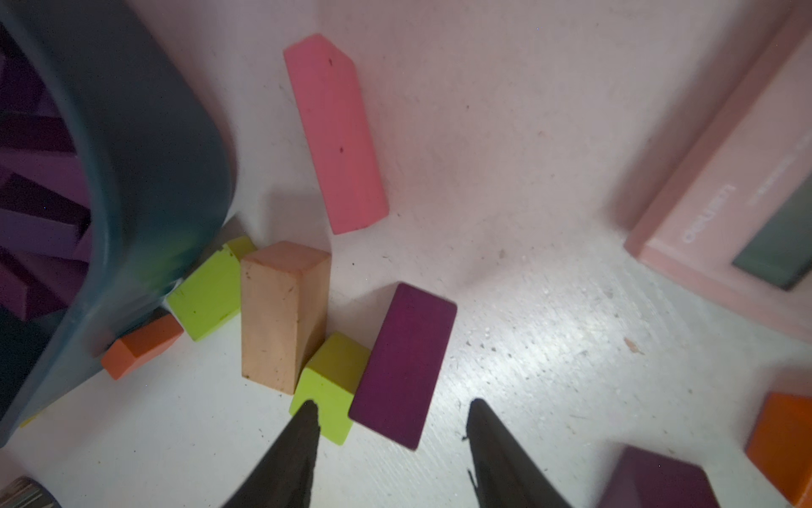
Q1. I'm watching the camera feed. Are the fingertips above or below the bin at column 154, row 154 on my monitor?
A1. below

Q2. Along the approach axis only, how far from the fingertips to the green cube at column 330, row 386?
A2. 2.7 centimetres

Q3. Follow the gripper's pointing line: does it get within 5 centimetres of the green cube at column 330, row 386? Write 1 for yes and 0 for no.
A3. 1

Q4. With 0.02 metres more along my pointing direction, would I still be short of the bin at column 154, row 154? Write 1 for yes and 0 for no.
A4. 1

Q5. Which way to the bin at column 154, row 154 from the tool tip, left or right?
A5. left

